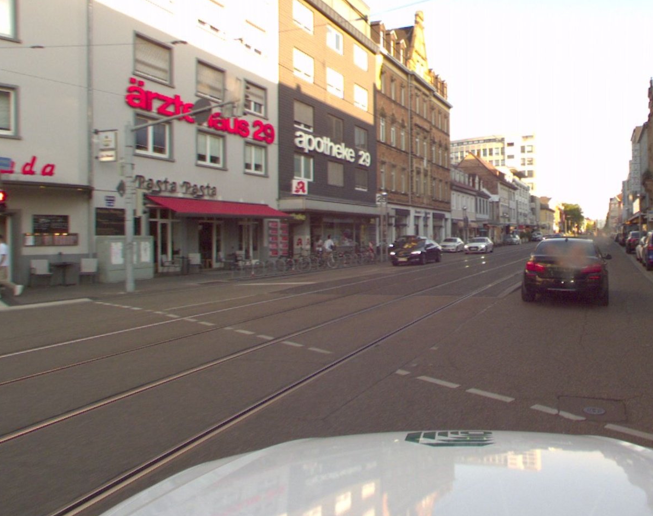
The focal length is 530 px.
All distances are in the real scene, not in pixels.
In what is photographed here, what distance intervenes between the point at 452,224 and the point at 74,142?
46195mm

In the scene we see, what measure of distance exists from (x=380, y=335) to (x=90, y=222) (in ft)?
51.0

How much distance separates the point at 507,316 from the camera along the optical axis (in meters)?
9.55

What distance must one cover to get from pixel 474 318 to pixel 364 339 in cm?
247

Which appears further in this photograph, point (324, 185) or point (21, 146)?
point (324, 185)

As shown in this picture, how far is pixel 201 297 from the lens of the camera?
15566mm

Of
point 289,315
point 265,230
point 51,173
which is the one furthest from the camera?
point 265,230

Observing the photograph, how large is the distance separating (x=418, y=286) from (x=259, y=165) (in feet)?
57.2

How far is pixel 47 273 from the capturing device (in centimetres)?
1972

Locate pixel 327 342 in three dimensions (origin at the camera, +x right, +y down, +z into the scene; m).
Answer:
(0.09, 1.19, 7.79)

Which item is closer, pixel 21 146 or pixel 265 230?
pixel 21 146

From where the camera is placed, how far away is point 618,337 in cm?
729

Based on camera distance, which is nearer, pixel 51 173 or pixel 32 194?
pixel 51 173

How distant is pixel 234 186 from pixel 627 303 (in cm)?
2026

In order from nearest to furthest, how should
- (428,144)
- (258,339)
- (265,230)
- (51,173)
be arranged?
(258,339) < (51,173) < (265,230) < (428,144)

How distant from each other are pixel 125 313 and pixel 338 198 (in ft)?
81.3

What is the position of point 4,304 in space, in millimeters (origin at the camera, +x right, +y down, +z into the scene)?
(-7834, 1118, 15622)

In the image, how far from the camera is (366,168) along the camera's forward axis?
3981 centimetres

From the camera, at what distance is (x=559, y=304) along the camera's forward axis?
10.9 m

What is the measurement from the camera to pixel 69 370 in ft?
22.9

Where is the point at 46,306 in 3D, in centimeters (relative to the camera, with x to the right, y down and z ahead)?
(-669, 115, 1518)

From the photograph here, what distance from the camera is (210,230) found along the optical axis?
32323mm

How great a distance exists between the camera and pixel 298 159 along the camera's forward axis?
32.3 m
